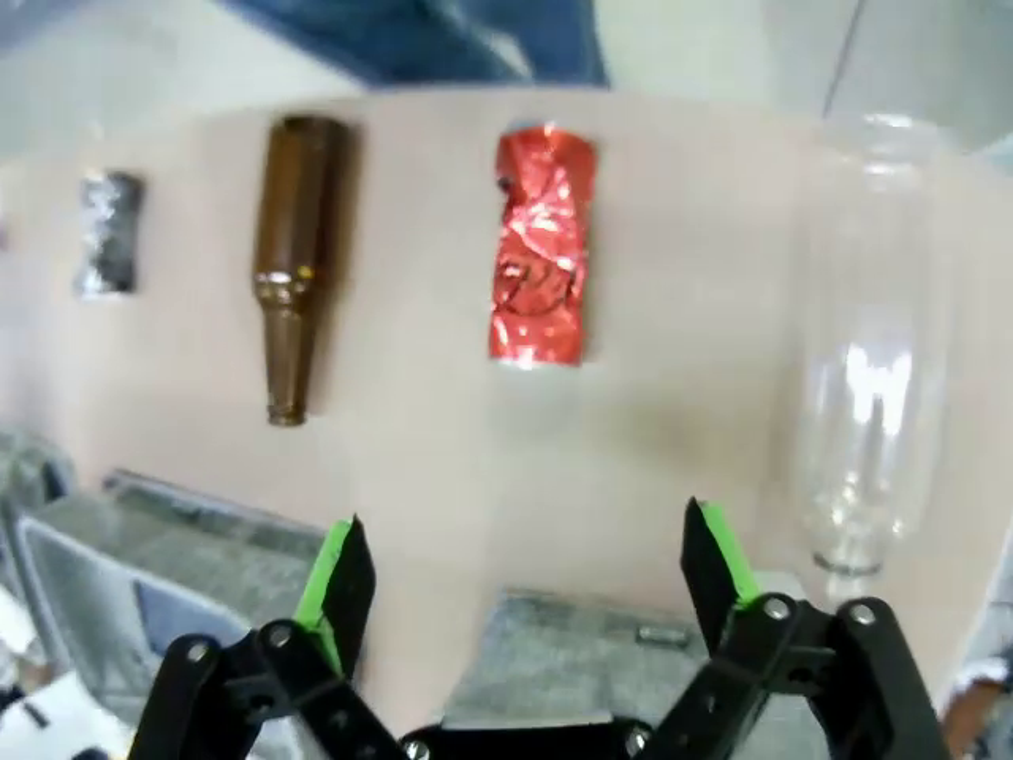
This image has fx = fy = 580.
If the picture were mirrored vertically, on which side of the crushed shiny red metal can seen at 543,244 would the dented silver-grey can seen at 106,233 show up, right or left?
Left
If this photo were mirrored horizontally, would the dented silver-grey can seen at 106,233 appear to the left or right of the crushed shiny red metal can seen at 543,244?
Right
